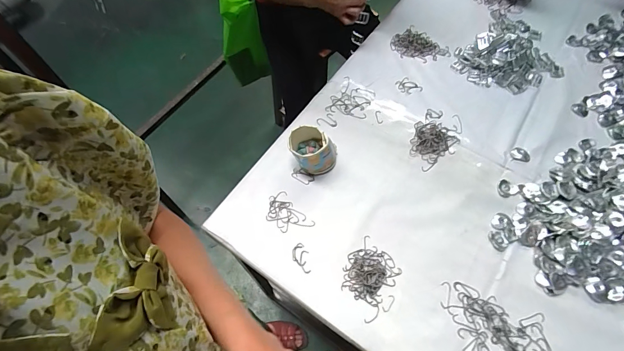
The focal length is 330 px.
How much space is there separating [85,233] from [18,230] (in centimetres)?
3.3

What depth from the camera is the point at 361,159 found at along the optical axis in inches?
26.66

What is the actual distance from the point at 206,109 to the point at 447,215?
1.41 m

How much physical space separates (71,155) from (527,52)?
3.072ft

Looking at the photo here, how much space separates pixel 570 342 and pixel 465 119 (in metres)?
0.45

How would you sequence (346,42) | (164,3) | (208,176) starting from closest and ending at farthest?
(346,42), (208,176), (164,3)

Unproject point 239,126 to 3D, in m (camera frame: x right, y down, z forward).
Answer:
(-0.385, -0.259, 1.747)

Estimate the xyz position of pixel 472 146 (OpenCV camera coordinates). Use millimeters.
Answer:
(339, -61, 693)

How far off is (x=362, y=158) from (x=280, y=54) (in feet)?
2.16

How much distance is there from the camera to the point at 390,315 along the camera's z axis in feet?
1.77

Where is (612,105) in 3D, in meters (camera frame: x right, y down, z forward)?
(0.661, -0.154, 0.722)

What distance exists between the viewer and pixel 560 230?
1.907 feet

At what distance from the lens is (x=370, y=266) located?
0.58 meters

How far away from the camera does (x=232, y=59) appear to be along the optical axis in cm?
110.5

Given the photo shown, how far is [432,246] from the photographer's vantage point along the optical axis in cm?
59.4

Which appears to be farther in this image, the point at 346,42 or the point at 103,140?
the point at 346,42

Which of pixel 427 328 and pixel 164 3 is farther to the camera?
pixel 164 3

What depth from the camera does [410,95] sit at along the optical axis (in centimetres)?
76.4

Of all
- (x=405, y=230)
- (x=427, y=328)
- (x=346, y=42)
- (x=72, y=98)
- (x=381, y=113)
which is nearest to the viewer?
(x=72, y=98)

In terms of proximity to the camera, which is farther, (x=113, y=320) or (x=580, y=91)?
(x=580, y=91)

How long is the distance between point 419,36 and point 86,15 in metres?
1.83

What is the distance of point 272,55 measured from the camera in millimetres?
1182

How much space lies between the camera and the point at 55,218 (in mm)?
191
